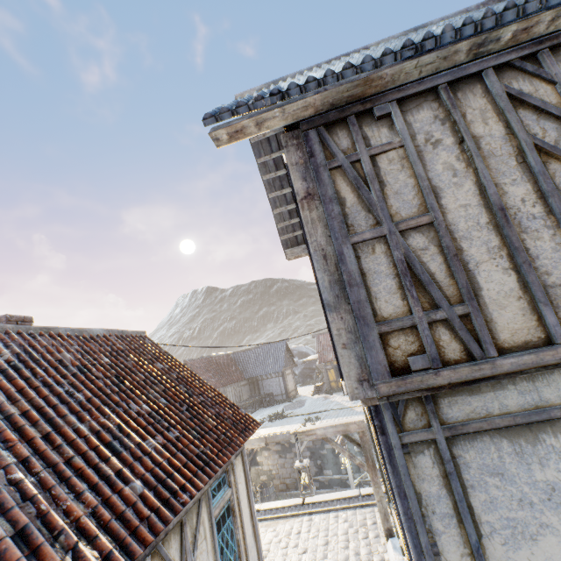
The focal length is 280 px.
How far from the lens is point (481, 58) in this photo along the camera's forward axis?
2.91 m

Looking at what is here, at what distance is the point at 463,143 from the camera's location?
9.23 ft

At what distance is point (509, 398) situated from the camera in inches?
110

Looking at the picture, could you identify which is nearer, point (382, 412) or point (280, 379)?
point (382, 412)

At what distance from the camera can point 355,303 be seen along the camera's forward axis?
105 inches

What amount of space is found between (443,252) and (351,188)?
1113 mm

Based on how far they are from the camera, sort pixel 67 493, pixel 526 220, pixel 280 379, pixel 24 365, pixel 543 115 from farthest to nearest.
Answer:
1. pixel 280 379
2. pixel 24 365
3. pixel 67 493
4. pixel 543 115
5. pixel 526 220

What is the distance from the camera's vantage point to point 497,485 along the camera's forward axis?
267 cm

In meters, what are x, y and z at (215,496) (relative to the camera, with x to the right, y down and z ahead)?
(-1.04, 3.46, 4.49)

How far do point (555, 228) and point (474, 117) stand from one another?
1329 millimetres

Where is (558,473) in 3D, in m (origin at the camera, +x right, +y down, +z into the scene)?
(2.58, 1.79, 2.60)

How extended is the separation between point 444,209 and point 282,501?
9.98 m

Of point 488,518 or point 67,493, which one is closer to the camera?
point 488,518

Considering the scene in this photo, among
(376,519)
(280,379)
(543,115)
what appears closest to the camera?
(543,115)

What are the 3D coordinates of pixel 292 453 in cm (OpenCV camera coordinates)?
(70, 1022, 1656)

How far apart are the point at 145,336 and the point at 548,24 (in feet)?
30.8

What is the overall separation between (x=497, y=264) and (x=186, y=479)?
15.4ft

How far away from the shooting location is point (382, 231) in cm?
277

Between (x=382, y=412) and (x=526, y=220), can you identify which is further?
(x=382, y=412)

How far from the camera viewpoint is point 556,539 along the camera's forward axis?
2.51 meters

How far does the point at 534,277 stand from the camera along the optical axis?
2.42 metres

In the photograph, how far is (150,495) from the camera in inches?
134

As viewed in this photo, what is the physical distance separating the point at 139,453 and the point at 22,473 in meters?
1.35
